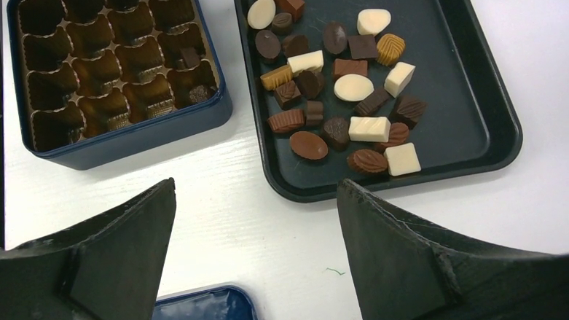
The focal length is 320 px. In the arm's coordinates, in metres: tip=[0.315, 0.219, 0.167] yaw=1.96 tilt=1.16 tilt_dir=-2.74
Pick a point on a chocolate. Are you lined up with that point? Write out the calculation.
Chocolate: pixel (308, 145)
Going straight down, the gripper lands at: (261, 212)
Error right in the image ≈ 0.046 m
Error up in the image ≈ 0.061 m
Image right, in the arm's axes = (cos(yaw), sin(yaw)) = (cos(1.96), sin(1.96)) = (-0.379, 0.925)
Image up, in the arm's axes = (-sin(yaw), cos(yaw)) = (-0.925, -0.379)
Move = error right * image right + error up * image up = 0.046 * (-0.379, 0.925) + 0.061 * (-0.925, -0.379) = (-0.074, 0.019) m
New position = tip + move = (0.315, 0.219) + (-0.074, 0.019) = (0.241, 0.238) m
Length of the move = sqrt((-0.074)^2 + 0.019^2) = 0.076 m
Lined up (within 0.02 m)? 0.076 >= 0.02, so no
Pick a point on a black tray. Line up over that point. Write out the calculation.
Black tray: pixel (467, 134)
Going straight down, the gripper lands at: (261, 212)
Error right in the image ≈ 0.206 m
Error up in the image ≈ 0.076 m
Image right, in the arm's axes = (cos(yaw), sin(yaw)) = (cos(1.96), sin(1.96)) = (-0.379, 0.925)
Image up, in the arm's axes = (-sin(yaw), cos(yaw)) = (-0.925, -0.379)
Move = error right * image right + error up * image up = 0.206 * (-0.379, 0.925) + 0.076 * (-0.925, -0.379) = (-0.148, 0.162) m
New position = tip + move = (0.315, 0.219) + (-0.148, 0.162) = (0.167, 0.381) m
Length of the move = sqrt((-0.148)^2 + 0.162^2) = 0.219 m
Lined up to begin with (within 0.02 m)? 0.219 >= 0.02, so no
